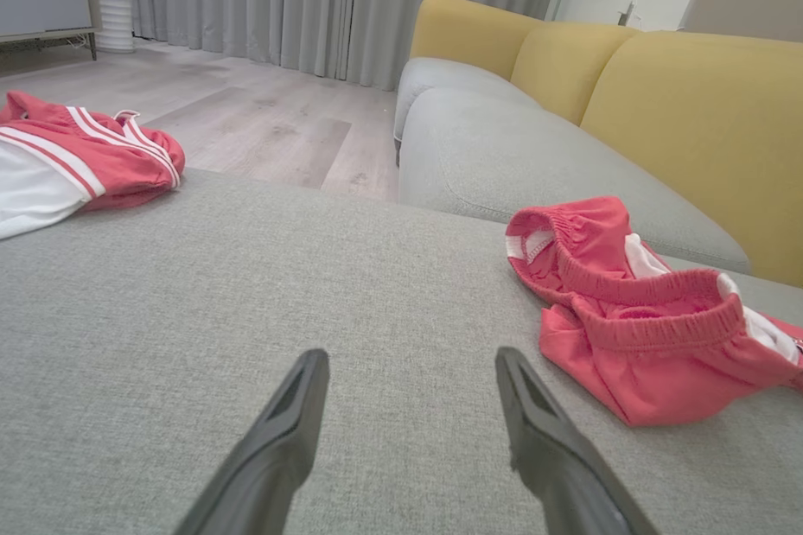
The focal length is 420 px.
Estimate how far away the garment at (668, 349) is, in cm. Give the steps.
Real size ≈ 8.9 cm
Endpoints: (623, 421), (718, 271)
Size in the image = √((718 - 623)² + (421 - 271)²) = 178 px
Depth = focal length × real size / size in the image = 420 × 8.9 / 178 = 21.0 cm
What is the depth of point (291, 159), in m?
1.58
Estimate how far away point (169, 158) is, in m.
0.35
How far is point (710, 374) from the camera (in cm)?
20.6
